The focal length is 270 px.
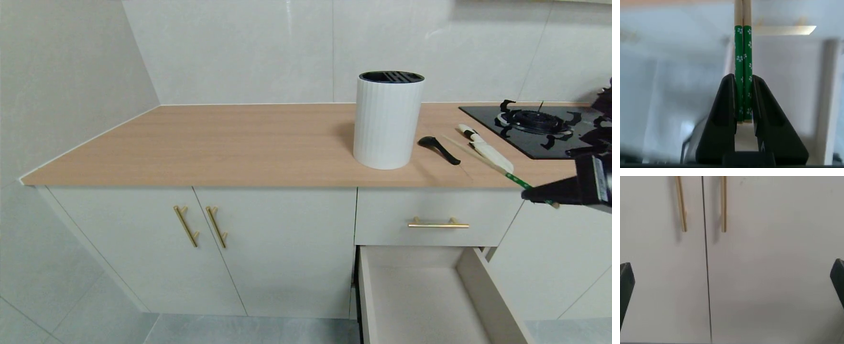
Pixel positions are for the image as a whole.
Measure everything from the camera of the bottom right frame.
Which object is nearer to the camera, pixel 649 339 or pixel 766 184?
pixel 766 184

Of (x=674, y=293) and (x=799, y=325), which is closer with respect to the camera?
(x=674, y=293)

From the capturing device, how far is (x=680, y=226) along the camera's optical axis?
555 millimetres

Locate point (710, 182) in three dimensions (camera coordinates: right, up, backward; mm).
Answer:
(-39, 140, -498)

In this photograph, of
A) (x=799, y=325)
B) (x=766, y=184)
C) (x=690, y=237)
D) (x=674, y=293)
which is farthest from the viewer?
(x=799, y=325)

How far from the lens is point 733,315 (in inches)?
29.23

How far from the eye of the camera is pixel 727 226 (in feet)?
1.835

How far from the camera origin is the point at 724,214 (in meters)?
0.511

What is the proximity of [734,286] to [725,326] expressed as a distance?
0.548ft

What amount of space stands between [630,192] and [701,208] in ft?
0.457

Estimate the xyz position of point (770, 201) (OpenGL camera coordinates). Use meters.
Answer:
(0.073, 0.112, -0.525)

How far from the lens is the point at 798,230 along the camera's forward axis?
572 millimetres

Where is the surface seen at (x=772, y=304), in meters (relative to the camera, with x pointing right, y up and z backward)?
(0.110, -0.122, -0.719)

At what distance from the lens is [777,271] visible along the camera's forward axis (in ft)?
2.105

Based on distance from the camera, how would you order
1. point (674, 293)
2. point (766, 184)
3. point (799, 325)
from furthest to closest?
point (799, 325)
point (674, 293)
point (766, 184)

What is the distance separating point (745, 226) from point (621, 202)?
252 millimetres

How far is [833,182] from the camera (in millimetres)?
507

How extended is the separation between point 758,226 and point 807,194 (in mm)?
110

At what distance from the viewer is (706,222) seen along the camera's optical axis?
55.0 centimetres

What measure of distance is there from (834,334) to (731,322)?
12.78 inches

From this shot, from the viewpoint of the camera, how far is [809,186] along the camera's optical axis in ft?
1.673

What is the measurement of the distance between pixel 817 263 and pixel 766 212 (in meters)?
0.189

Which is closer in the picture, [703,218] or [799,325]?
[703,218]
